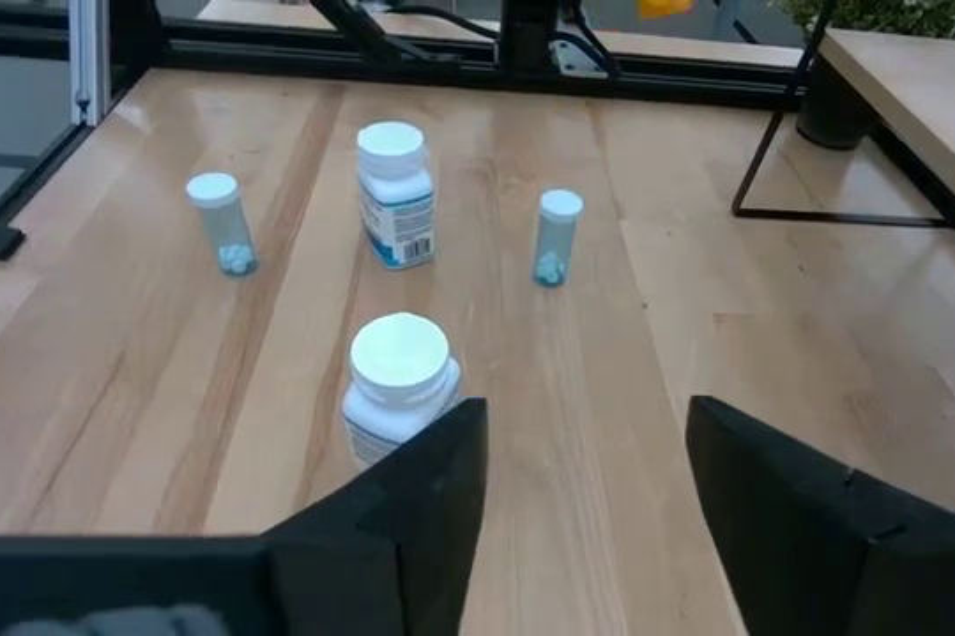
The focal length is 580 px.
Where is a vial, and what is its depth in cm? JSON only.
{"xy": [213, 188], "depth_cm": 32.6}
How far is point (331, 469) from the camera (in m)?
0.282
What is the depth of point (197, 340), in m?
0.326
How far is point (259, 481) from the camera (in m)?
0.274
